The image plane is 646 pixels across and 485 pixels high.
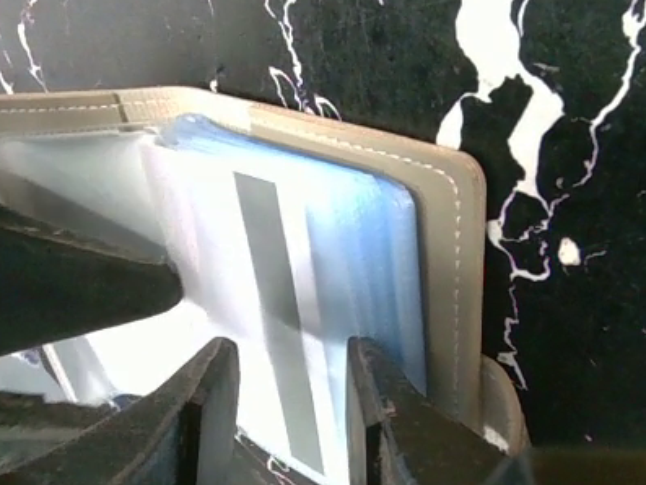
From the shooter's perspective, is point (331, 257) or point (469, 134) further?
point (331, 257)

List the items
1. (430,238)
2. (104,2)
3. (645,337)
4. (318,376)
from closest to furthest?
1. (645,337)
2. (430,238)
3. (318,376)
4. (104,2)

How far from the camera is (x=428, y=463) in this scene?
0.257 ft

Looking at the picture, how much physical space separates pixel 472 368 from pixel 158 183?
0.087m

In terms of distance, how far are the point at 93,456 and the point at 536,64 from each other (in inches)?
3.11

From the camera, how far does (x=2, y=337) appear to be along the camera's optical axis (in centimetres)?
18.5

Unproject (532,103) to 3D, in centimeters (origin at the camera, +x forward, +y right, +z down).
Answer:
(10.4, 3.1, -2.0)

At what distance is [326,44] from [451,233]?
0.136 ft

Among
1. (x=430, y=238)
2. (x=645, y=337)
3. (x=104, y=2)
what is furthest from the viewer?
(x=104, y=2)

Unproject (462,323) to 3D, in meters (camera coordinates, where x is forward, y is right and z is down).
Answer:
(0.131, 0.026, 0.015)

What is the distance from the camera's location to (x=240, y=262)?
165mm

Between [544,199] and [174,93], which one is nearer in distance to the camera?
[544,199]

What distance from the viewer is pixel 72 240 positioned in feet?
0.572

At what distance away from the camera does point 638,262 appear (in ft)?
0.337

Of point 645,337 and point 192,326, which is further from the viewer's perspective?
point 192,326

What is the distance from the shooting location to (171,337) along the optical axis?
212mm

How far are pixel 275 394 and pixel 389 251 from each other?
65 millimetres

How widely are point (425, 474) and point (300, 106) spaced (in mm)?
88

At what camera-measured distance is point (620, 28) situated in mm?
90

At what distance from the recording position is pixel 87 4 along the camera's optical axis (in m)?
0.189

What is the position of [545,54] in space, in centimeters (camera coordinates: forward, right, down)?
(9.9, 3.1, -2.6)

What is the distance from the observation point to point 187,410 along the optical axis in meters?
0.100

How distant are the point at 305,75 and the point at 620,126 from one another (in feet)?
0.207
